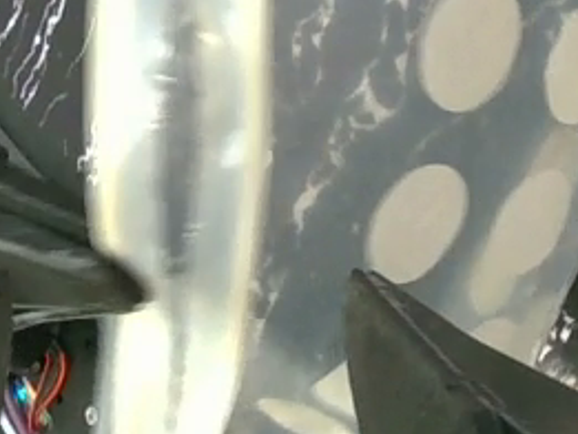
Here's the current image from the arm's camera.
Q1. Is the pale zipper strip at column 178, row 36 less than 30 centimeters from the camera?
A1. yes

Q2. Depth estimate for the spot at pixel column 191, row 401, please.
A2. Roughly 18.0 centimeters.

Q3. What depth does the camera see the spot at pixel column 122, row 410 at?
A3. The depth is 18.6 centimeters.

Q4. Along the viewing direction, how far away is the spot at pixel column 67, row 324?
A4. Maybe 49.0 centimeters.

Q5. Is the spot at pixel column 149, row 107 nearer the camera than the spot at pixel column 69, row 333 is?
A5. yes

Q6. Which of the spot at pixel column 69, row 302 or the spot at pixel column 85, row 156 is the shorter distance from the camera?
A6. Looks like the spot at pixel column 69, row 302.

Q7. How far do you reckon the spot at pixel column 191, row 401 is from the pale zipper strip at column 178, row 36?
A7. My estimate is 8.0 centimeters.

